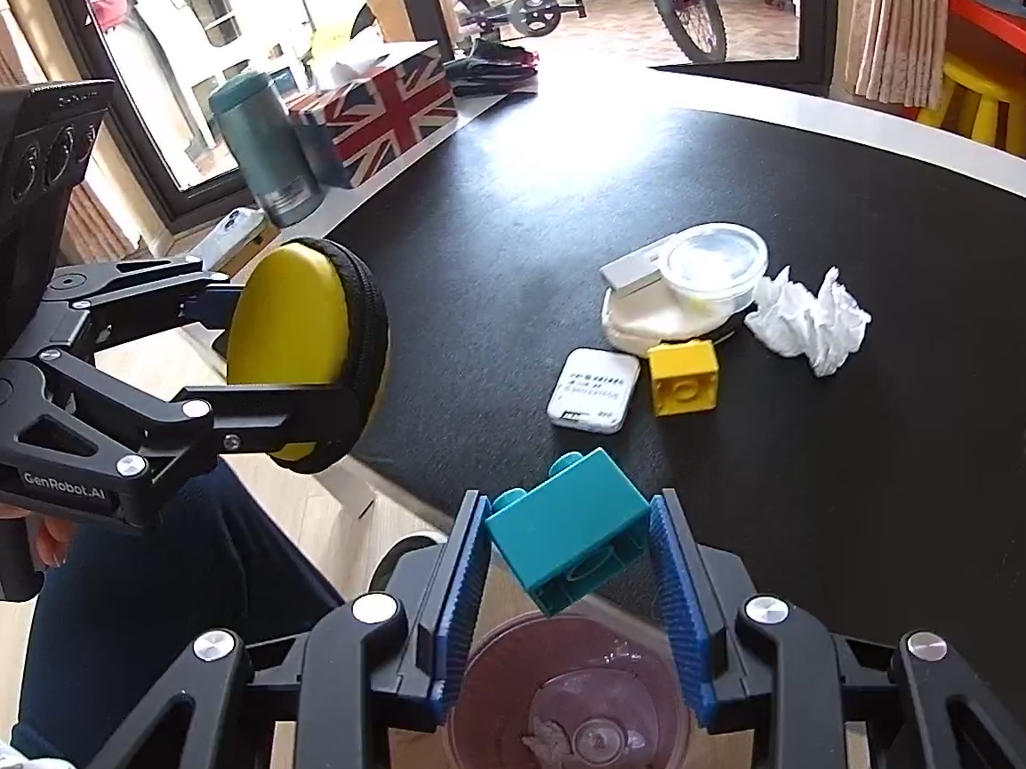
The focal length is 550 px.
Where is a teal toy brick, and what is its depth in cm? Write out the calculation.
Pixel: (567, 540)
Edges: (509, 568), (636, 487)
Span in the image = √((636 − 509)² + (568 − 487)²) = 151 px
True span ≈ 3.1 cm
Distance from the camera = focal length × true span / span in the image = 550 × 3.1 / 151 = 11.3 cm
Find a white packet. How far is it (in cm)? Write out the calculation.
Pixel: (594, 390)
Edges: (558, 378), (629, 402)
Span in the image = √((629 − 558)² + (402 − 378)²) = 75 px
True span ≈ 4.0 cm
Distance from the camera = focal length × true span / span in the image = 550 × 4.0 / 75 = 29.3 cm
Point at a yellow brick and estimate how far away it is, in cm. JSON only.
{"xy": [683, 377], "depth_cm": 25.2}
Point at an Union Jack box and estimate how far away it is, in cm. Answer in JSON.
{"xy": [379, 113], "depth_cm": 48.4}
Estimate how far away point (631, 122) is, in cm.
49.1
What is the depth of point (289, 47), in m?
2.329
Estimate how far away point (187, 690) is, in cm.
5.3
